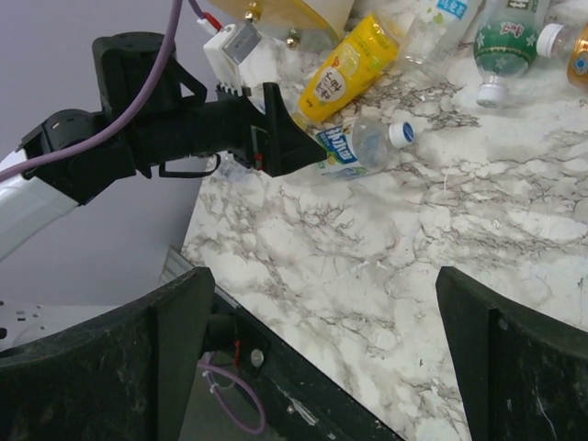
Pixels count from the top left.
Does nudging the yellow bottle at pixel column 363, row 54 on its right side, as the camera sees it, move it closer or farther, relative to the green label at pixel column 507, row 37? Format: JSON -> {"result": "farther"}
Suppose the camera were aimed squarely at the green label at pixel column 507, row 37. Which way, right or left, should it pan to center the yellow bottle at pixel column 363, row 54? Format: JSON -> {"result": "left"}
